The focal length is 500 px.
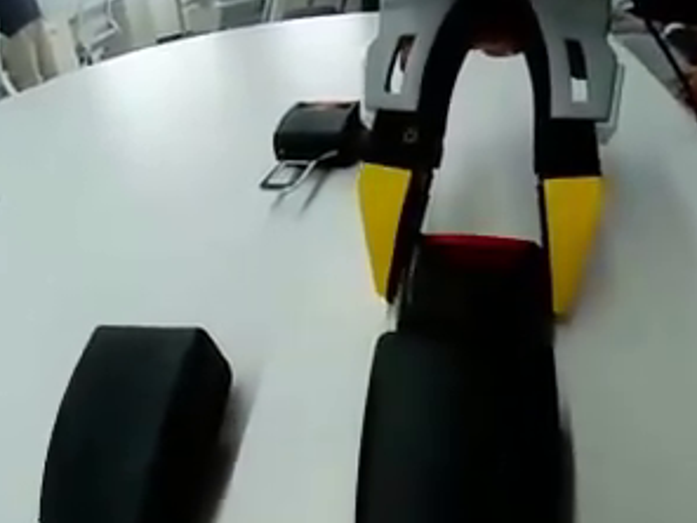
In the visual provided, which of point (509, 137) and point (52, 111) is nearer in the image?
point (509, 137)

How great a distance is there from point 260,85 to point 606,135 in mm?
335

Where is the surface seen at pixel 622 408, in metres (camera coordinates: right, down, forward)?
(0.088, 0.047, 0.138)

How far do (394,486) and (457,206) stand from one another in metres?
0.159

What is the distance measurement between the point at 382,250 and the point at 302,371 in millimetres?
52

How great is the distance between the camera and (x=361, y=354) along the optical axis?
175 millimetres

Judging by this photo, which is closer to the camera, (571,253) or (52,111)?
(571,253)

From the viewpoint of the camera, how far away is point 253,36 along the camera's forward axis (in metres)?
0.603

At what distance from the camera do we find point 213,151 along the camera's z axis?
32.7 cm

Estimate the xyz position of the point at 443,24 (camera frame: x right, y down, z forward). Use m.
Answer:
(0.034, -0.095, 0.181)

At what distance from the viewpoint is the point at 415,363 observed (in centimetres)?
12.5

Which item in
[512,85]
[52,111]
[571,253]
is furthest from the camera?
[52,111]

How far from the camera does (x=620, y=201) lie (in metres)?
0.225

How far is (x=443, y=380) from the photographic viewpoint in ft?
0.393

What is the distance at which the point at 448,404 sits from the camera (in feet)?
0.379

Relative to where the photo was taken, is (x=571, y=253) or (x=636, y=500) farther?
(x=571, y=253)

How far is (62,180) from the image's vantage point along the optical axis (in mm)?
353

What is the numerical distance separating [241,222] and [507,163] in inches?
5.77

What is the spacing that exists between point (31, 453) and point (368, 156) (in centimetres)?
17.8

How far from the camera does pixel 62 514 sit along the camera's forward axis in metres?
0.116

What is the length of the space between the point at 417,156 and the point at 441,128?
0.023 meters

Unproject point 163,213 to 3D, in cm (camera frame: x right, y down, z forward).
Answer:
(-10.8, -2.9, 27.6)

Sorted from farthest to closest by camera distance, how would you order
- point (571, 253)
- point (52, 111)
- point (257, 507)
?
point (52, 111) → point (571, 253) → point (257, 507)
